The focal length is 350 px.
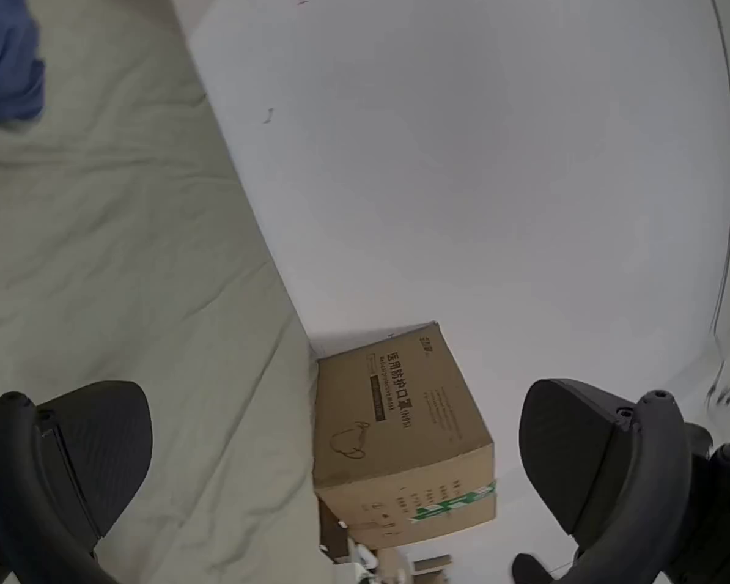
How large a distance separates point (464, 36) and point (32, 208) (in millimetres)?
1201

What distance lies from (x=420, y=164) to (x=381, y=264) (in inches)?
14.92

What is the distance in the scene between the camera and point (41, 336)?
9.23 inches

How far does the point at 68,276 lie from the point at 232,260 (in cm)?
50.2

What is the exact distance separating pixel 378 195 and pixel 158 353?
2.871 feet

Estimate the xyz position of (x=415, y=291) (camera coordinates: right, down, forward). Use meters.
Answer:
(0.190, 0.000, 1.313)

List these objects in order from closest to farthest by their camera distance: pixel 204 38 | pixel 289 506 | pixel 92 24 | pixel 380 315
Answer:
pixel 92 24 → pixel 289 506 → pixel 204 38 → pixel 380 315

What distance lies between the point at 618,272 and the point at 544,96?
0.916 meters

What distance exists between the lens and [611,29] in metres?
0.880

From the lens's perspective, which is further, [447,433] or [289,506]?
[447,433]

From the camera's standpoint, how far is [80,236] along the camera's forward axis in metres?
0.312

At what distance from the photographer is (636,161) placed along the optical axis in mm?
1153

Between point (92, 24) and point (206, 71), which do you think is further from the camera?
point (206, 71)

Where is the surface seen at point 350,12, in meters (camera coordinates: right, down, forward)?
(-0.031, -0.847, 0.825)

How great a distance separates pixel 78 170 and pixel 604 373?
2.324 meters

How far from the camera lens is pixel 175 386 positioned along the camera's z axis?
44.4 centimetres

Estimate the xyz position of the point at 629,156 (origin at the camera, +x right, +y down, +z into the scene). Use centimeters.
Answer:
(115.3, -50.8, 114.0)

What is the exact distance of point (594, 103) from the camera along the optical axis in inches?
40.37

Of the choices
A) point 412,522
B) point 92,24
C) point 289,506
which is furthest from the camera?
point 412,522

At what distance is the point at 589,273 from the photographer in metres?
1.367

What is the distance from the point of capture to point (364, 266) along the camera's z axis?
1.242 metres

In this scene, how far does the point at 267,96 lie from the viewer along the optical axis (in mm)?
927
